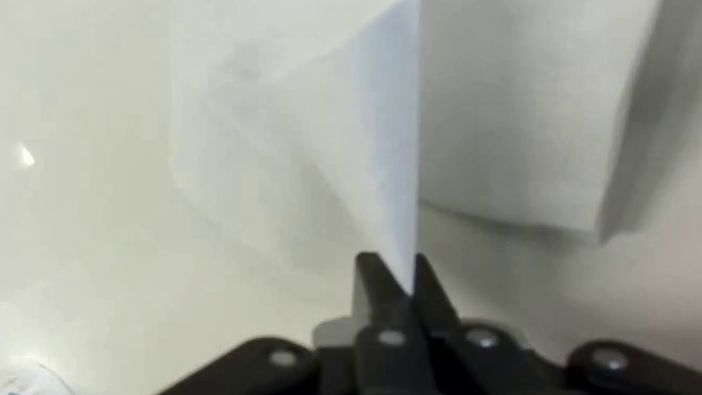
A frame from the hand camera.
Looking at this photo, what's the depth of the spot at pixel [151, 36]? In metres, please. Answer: 0.209 m
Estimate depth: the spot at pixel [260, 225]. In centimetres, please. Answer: 21.5 cm
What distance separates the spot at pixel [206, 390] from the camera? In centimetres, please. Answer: 10.9 cm
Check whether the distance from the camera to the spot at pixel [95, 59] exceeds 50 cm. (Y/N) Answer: N
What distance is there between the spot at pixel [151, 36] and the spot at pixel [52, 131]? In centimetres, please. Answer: 6.8 cm
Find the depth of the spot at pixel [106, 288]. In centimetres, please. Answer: 27.4 cm
